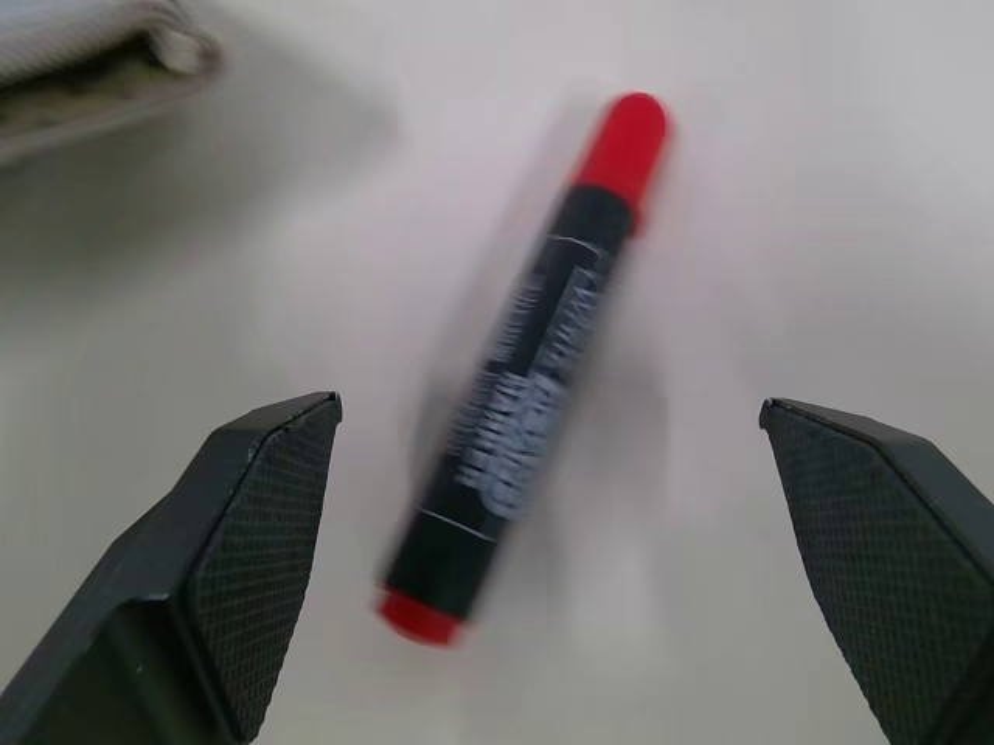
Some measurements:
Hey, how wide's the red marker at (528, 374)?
That'd be about 1.7 centimeters.
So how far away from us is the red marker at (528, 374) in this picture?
I'd estimate 11.4 centimeters.
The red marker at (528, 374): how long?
About 11.9 centimeters.
